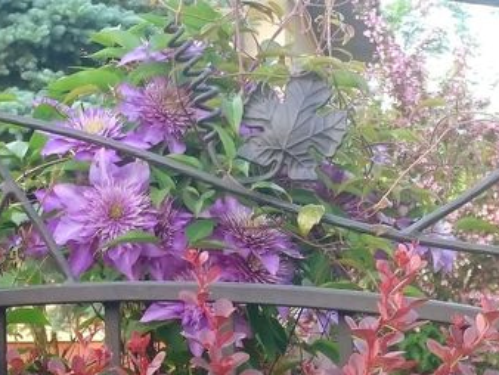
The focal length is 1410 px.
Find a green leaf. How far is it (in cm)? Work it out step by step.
Location: (86, 80)
Opposite edges: (47, 89), (121, 74)
Apparent size = sqrt((121 - 47)^2 + (89 - 74)^2) = 76 px
True size ≈ 9.0 cm
Distance from the camera = focal length * true size / apparent size = 1410 * 9.0 / 76 = 167.0 cm
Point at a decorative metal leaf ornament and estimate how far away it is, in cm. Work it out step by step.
Location: (293, 127)
Opposite edges: (248, 160), (329, 98)
Apparent size = sqrt((329 - 248)^2 + (160 - 98)^2) = 102 px
True size ≈ 11.0 cm
Distance from the camera = focal length * true size / apparent size = 1410 * 11.0 / 102 = 152.1 cm
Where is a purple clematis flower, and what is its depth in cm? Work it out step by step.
Location: (104, 214)
Opposite edges: (77, 275), (126, 164)
Apparent size = sqrt((126 - 77)^2 + (275 - 164)^2) = 121 px
True size ≈ 13.3 cm
Distance from the camera = focal length * true size / apparent size = 1410 * 13.3 / 121 = 155.0 cm
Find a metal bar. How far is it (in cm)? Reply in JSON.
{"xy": [15, 192], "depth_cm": 154.2}
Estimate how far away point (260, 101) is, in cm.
153.6
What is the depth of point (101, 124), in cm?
160.8
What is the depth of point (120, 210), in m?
1.53
